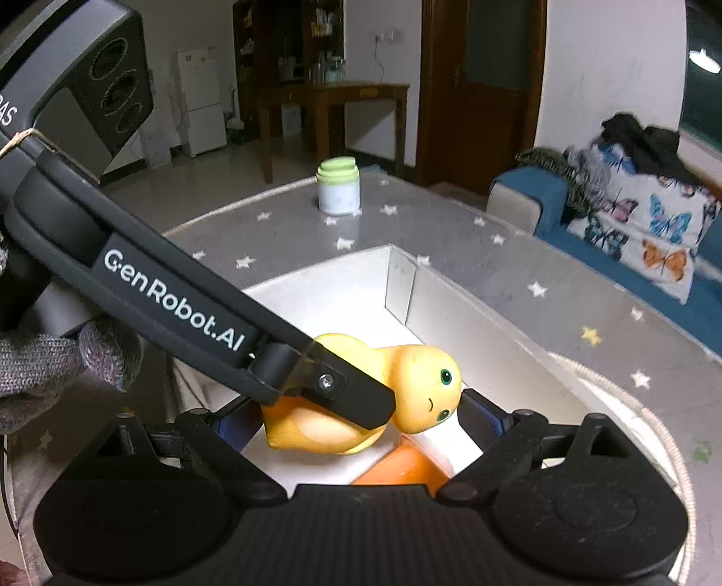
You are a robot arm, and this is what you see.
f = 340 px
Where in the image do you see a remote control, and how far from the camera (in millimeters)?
remote control not found
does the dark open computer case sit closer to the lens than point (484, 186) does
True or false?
no dark open computer case in this image
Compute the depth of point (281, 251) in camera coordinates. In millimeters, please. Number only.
399
